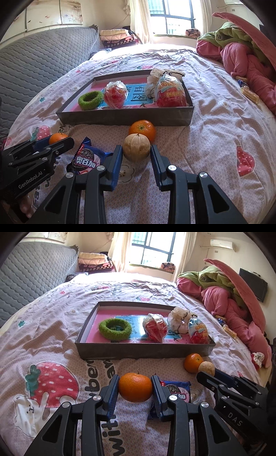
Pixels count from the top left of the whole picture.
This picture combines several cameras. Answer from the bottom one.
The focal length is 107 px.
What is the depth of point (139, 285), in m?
0.64
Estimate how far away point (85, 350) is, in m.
0.17
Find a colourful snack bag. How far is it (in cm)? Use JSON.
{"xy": [198, 332], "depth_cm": 20.7}
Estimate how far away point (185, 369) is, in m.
0.18
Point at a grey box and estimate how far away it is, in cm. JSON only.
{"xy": [145, 350], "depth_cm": 18.3}
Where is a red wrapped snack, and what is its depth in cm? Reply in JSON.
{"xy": [155, 330], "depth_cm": 19.9}
